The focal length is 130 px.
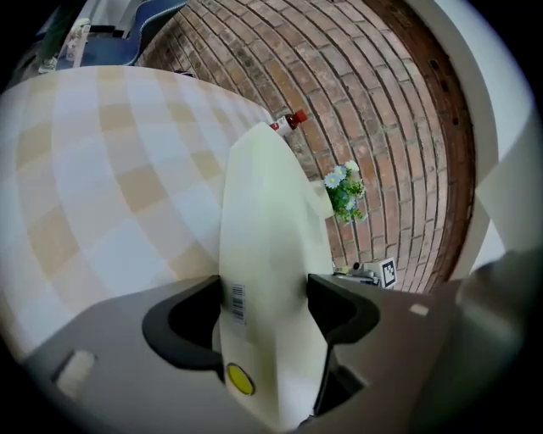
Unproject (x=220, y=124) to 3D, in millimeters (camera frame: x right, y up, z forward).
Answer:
(-70, 131, 153)

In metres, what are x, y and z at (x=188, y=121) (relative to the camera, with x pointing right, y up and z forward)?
(-0.090, 0.105, 0.110)

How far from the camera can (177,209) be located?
0.088 metres

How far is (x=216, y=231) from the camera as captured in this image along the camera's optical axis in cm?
11.3

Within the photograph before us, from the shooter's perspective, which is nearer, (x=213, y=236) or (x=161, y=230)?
(x=161, y=230)

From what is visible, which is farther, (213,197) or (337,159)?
(337,159)

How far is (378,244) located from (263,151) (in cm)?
58.1

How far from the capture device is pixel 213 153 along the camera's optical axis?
13.2 centimetres

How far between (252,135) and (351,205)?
0.288 meters

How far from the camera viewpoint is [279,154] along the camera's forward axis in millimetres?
117

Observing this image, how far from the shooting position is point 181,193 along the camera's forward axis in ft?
0.307

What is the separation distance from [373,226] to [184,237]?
0.554m

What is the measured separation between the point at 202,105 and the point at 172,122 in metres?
0.067

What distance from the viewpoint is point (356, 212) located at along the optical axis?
0.981 ft

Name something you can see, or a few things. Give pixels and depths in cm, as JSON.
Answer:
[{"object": "red-capped bottle", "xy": [289, 124], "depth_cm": 28.0}, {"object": "barcode", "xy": [236, 302], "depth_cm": 7.1}]

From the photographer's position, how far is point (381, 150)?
286 mm

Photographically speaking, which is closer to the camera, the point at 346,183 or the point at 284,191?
the point at 284,191

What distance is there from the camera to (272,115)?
0.352 metres
